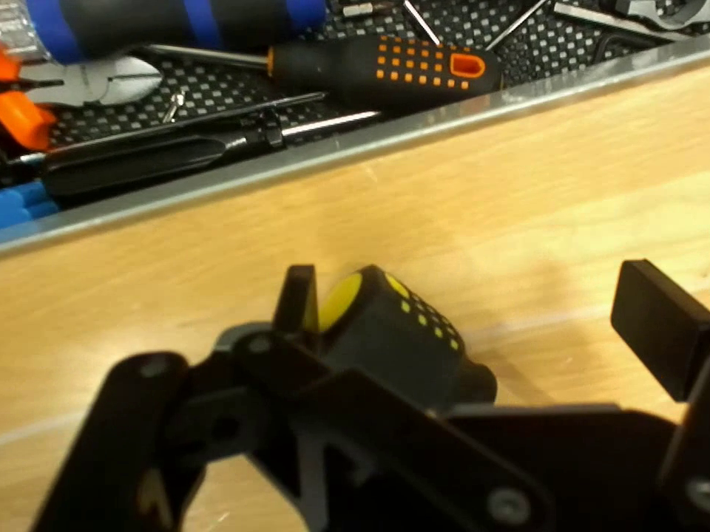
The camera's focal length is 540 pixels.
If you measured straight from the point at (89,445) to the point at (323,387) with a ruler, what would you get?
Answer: Approx. 3.7 cm.
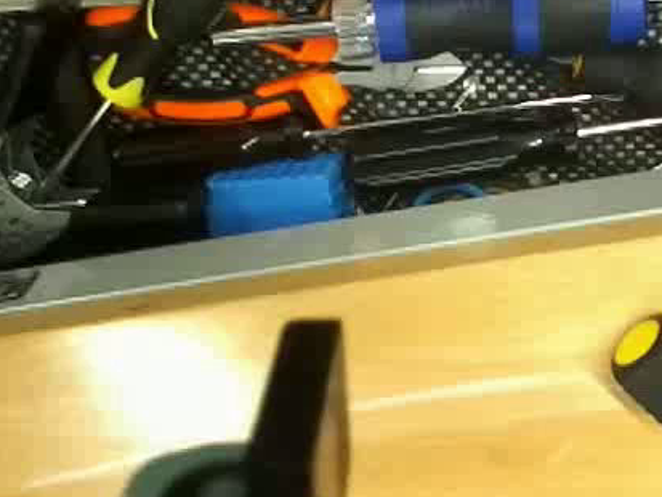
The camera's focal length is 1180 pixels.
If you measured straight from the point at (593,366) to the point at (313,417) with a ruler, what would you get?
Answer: Approx. 44.5 cm.
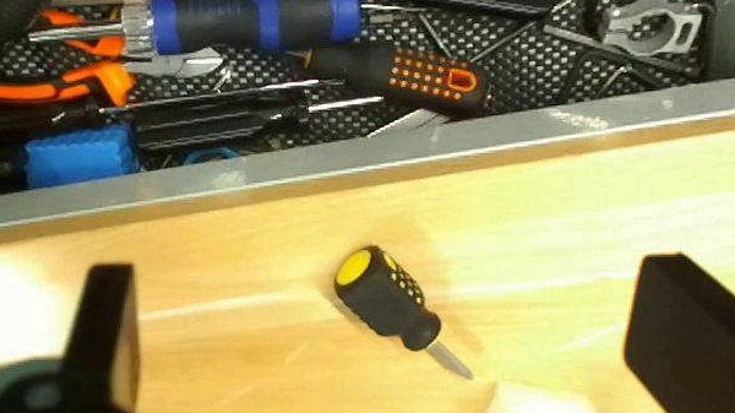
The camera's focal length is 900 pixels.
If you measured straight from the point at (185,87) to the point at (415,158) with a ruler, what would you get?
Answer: Approx. 16.2 cm.
